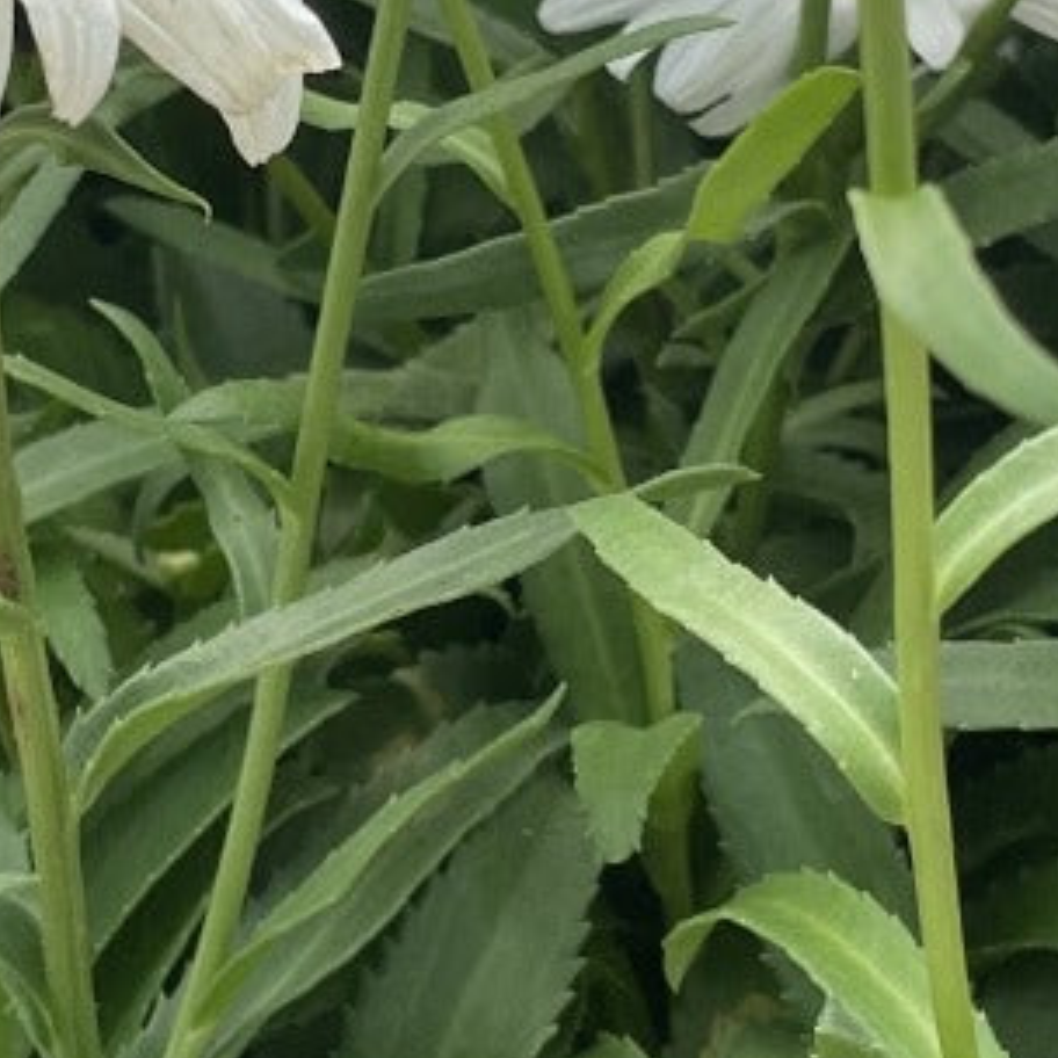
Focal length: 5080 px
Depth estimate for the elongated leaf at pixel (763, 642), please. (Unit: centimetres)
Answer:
Estimated at 36.8 centimetres.
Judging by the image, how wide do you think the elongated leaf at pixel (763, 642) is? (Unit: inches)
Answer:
It measures about 0.3 inches.
